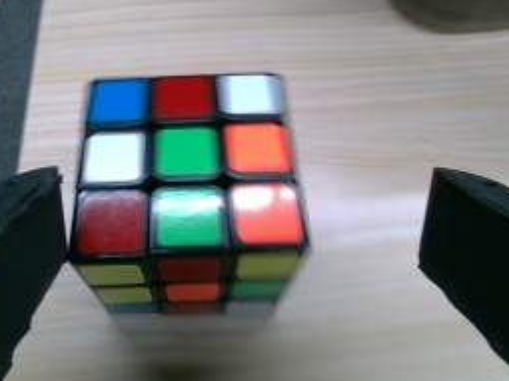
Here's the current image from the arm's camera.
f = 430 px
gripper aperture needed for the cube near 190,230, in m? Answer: 0.052 meters or so.
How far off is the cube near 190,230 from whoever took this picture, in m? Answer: It's 0.101 meters away.
